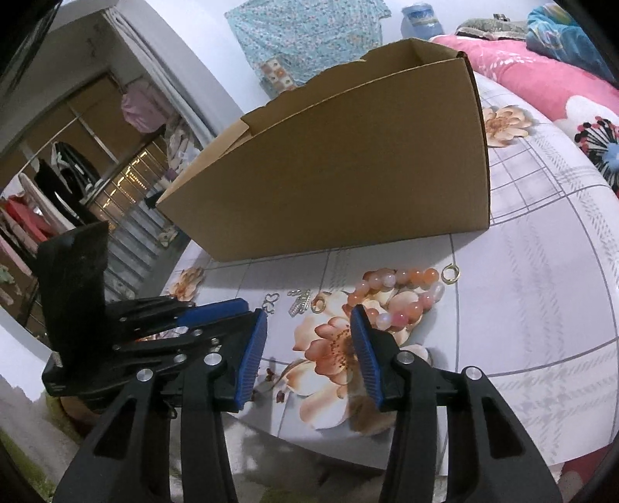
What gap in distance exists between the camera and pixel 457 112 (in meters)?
0.079

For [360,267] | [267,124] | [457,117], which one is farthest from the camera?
[267,124]

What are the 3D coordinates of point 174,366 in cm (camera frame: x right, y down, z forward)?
(-6.6, 5.5, 9.7)

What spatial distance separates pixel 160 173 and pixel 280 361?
2883 mm

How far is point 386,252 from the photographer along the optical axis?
169 mm

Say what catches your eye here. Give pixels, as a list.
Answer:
- peach-pink bead bracelet (399,294)
- floral table cover (542,294)

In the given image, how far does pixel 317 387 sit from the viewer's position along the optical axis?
0.133 metres

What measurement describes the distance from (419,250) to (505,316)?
77mm

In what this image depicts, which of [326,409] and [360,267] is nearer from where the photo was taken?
[326,409]

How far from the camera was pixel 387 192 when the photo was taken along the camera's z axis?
13.5 centimetres

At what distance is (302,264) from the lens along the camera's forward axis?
0.212 metres

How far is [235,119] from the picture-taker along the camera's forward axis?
5.330 feet

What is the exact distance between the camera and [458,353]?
10.1 centimetres

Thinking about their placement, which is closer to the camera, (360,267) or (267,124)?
(360,267)

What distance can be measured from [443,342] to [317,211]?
11.9 cm

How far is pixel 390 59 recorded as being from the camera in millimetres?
190

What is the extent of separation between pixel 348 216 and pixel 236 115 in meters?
1.897

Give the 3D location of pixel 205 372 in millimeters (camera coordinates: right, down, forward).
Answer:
(-33, 38, 67)
